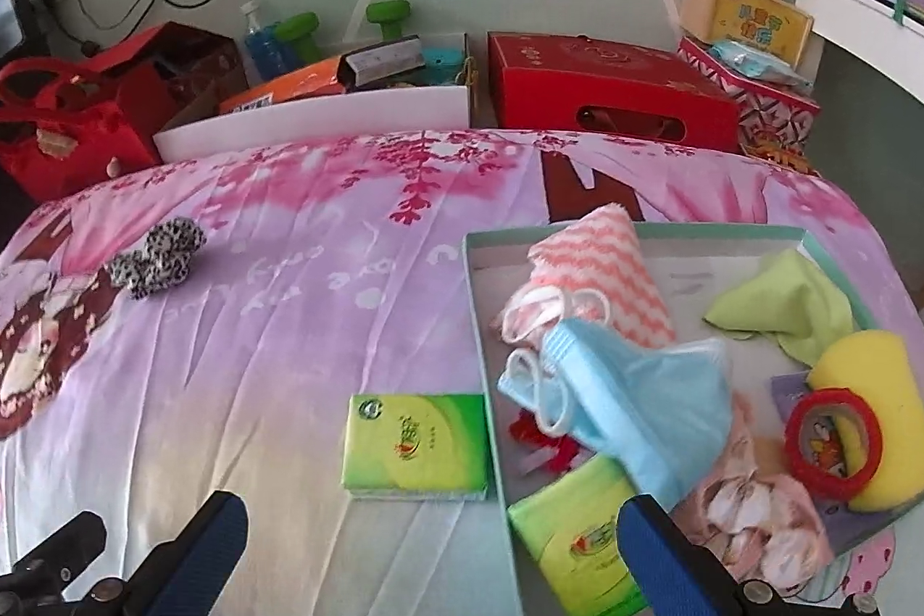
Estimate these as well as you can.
How far away from the viewer does the blue face mask located at x=656, y=411 sit in mm?
Roughly 142 millimeters
Tell me how far into the scene the pink striped cloth located at x=591, y=274 sits, measured from the camera. Give it in mm.
Roughly 203 millimeters
Jaw opening for the green tissue pack located at x=406, y=443 in mm?
Roughly 64 millimeters
Report the point-to-point distance between the blue face mask located at x=656, y=411 and the green tissue pack located at x=406, y=443. Give it in mm.
Roughly 105 millimeters
